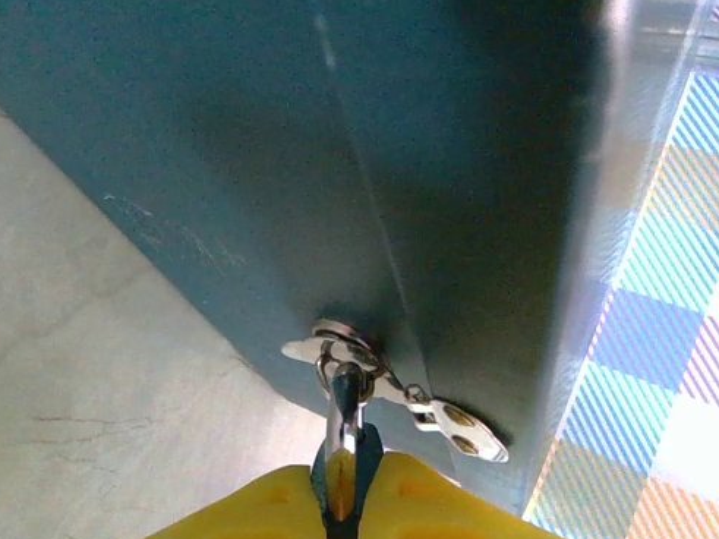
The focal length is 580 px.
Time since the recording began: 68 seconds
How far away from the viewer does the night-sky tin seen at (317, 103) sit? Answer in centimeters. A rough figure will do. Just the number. 5
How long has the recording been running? The recording has been running for 68 seconds.
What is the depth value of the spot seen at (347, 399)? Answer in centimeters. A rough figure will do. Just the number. 9
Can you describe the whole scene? A dark bluish box-like object with scratches fills much of the view, with a silvery metal fastening near its lower part. Yellow gripper fingers reach in from the bottom, close to a shiny metal piece at the fastening. A pale gray surface is on the left, and a checkered cloth in blue, white and orange tones is on the right.
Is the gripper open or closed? Closed or nearly closed
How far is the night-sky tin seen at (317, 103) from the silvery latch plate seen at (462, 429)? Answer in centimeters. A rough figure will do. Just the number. 7
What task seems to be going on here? The gripper seems to be working on the metal fastening of a dark blue box.
